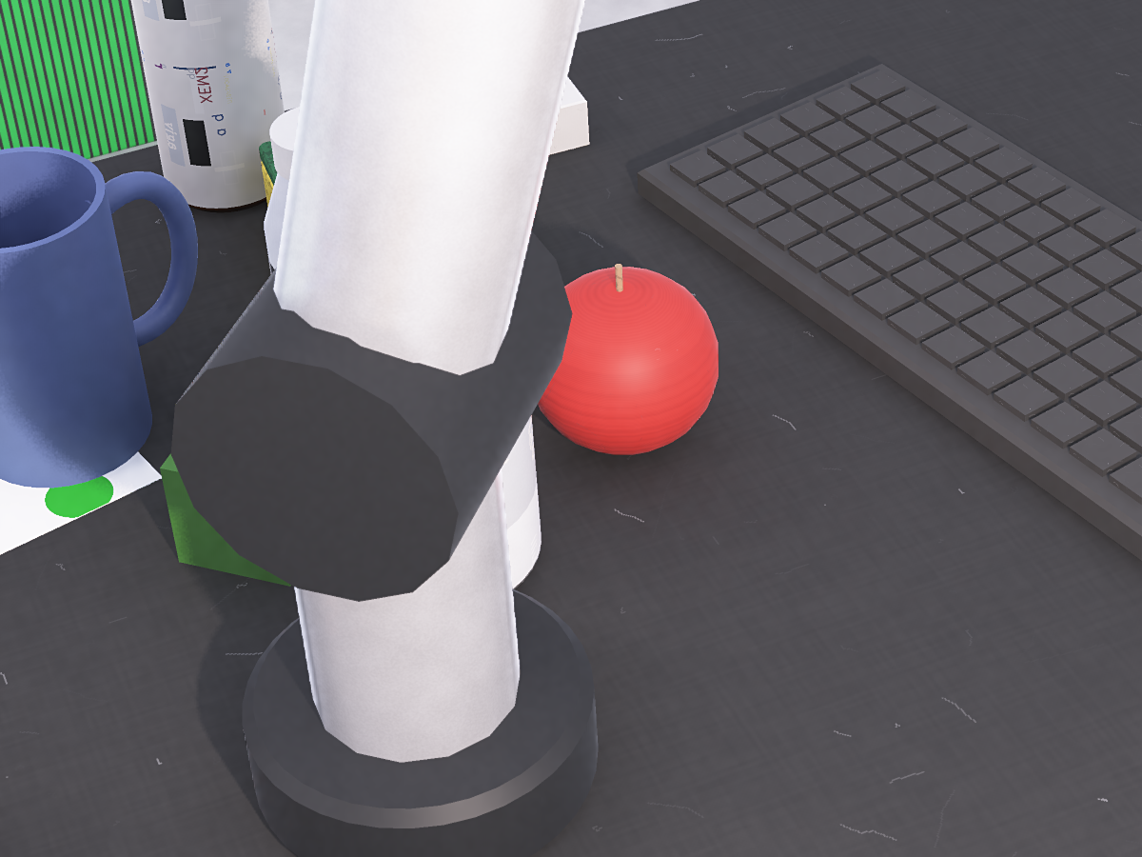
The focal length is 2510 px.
Query: Work out how far the mug at [76, 316] is from the camera's viewpoint.
Result: ~33.8 inches
Query: Compute the depth of pixel [211, 249] in camera coordinates.
Result: ~39.7 inches
Query: Find the depth of pixel [698, 824].
Result: ~29.9 inches
Query: Would pixel [489, 65] be farther from the viewpoint than pixel [1103, 49]?
Result: No
Query: Please determine how far apart pixel [211, 249] and pixel [698, 824] are.
Result: ~14.4 inches
